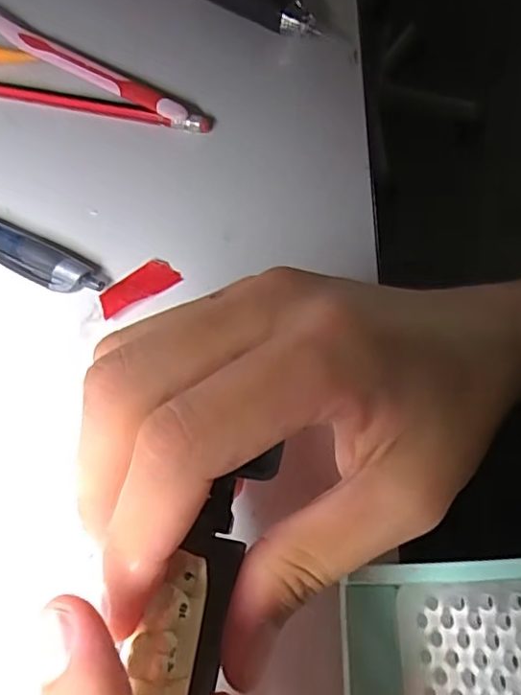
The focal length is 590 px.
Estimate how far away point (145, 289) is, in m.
0.235
